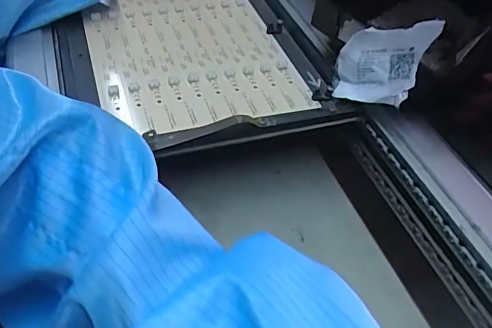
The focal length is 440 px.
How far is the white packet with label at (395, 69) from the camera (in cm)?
40.7
